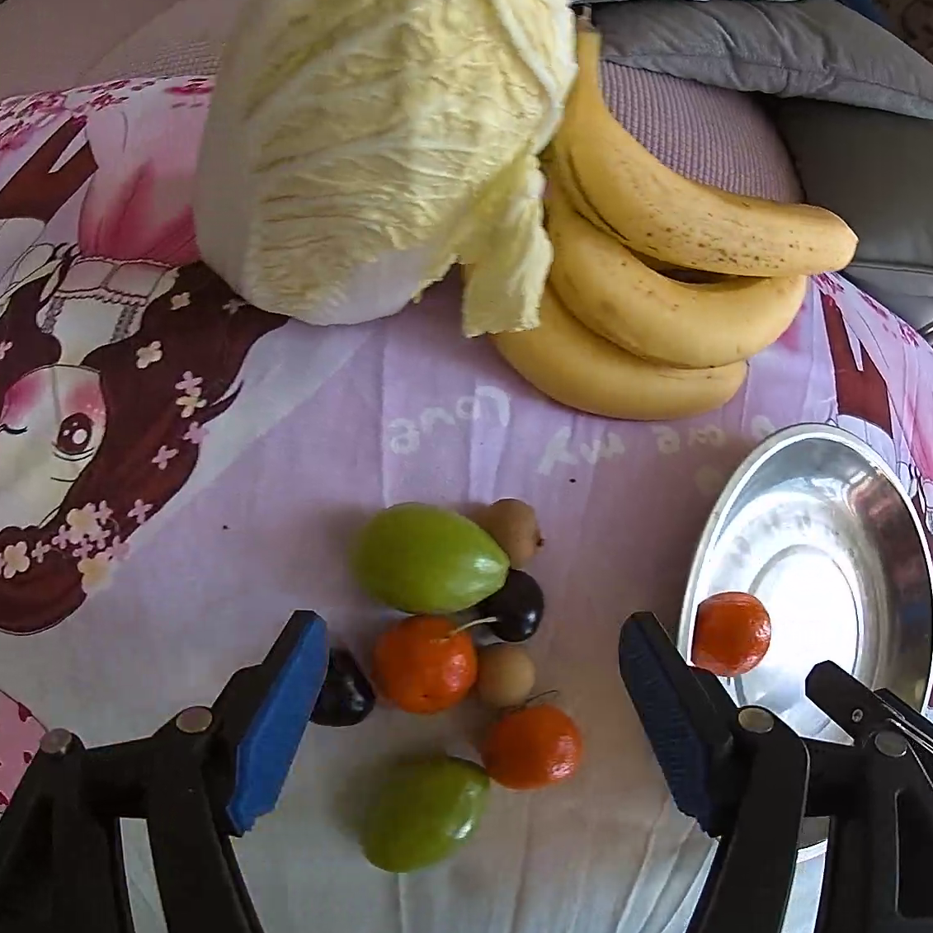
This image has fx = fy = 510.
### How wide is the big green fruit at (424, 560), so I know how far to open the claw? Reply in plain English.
I'd put it at 5.3 cm.

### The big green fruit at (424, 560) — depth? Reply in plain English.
Around 16.8 cm.

